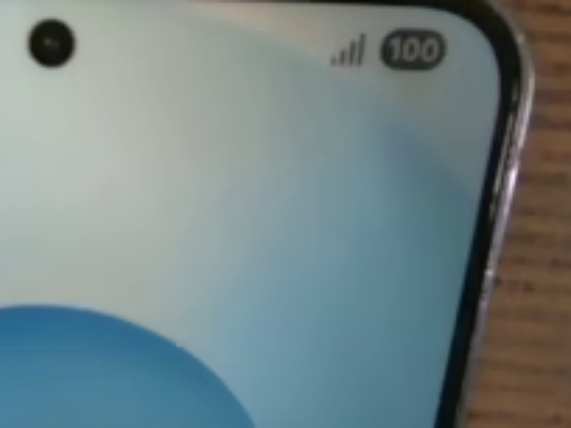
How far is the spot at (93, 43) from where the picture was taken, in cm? Roughly 6.8 cm
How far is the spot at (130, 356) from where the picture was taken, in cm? Roughly 7.5 cm
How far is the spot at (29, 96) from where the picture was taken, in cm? Roughly 6.7 cm
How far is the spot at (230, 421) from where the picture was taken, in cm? Roughly 7.8 cm
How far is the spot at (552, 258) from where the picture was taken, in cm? Roughly 8.9 cm
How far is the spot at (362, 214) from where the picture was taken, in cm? Roughly 7.7 cm
